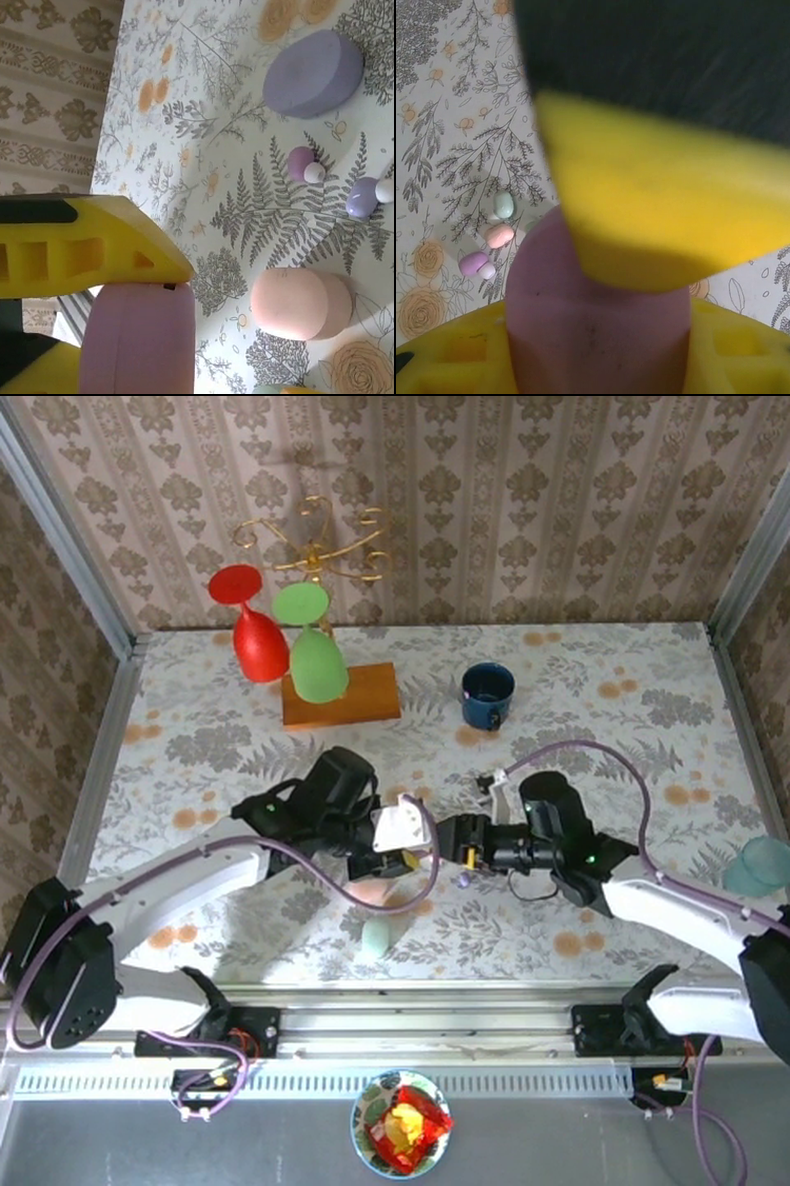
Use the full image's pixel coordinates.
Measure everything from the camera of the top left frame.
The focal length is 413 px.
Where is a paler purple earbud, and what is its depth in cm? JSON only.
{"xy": [365, 196], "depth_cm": 20.7}
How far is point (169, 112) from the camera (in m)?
0.43
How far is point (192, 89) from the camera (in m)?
0.39
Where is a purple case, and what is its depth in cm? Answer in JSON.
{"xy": [314, 74], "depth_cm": 22.8}
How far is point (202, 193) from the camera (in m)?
0.36
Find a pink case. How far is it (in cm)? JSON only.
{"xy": [304, 304], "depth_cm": 21.9}
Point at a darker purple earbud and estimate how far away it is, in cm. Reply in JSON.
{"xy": [304, 160], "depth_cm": 24.8}
